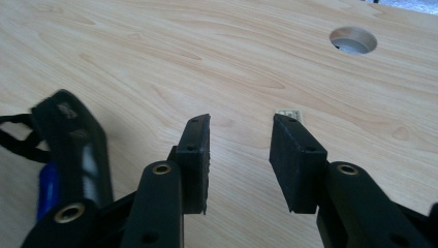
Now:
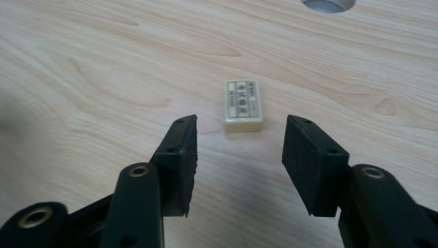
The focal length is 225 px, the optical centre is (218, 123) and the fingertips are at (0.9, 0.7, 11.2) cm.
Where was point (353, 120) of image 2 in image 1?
[374, 142]
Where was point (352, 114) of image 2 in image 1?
[374, 138]
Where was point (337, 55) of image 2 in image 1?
[361, 90]
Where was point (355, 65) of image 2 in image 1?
[377, 99]
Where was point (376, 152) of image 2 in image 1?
[392, 168]
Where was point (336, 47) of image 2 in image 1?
[360, 83]
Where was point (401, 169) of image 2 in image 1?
[411, 182]
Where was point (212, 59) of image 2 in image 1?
[262, 90]
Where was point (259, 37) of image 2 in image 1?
[299, 73]
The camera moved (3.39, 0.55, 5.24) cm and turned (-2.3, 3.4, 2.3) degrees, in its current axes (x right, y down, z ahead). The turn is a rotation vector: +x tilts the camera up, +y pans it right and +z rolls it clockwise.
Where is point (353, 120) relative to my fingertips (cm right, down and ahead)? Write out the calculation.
Same point in image 1: (374, 142)
Lens distortion: small
Without the rotation = (374, 142) rotated by (2.3, -3.4, -2.3) degrees = (355, 127)
Parallax in y = 127 - 120 = 7 px, too small to triangulate
Depth by eye ≈ 13.9 cm
Right of the camera = (x - centre x) · depth / focal length = (353 - 218) · 13.9 / 225 = 8.3 cm
Down from the camera = (y - centre y) · depth / focal length = (120 - 123) · 13.9 / 225 = -0.2 cm
Offset = (right, down, depth) - fingertips = (8.3, -0.2, 13.9) - (0.9, 0.7, 11.2) = (7.4, -0.9, 2.7) cm
Would closing now pinch that exact spot? no
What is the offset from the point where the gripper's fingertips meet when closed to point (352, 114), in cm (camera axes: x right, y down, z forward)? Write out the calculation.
Same point in image 1: (374, 138)
Lens distortion: small
Without the rotation = (374, 138) rotated by (2.3, -3.4, -2.3) degrees = (355, 123)
Parallax in y = 123 - 114 = 9 px, too small to triangulate
Depth by eye ≈ 14.2 cm
Right of the camera = (x - centre x) · depth / focal length = (352 - 218) · 14.2 / 225 = 8.5 cm
Down from the camera = (y - centre y) · depth / focal length = (114 - 123) · 14.2 / 225 = -0.6 cm
Offset = (right, down, depth) - fingertips = (8.5, -0.6, 14.2) - (0.9, 0.7, 11.2) = (7.6, -1.3, 3.0) cm
Would closing now pinch that exact spot? no
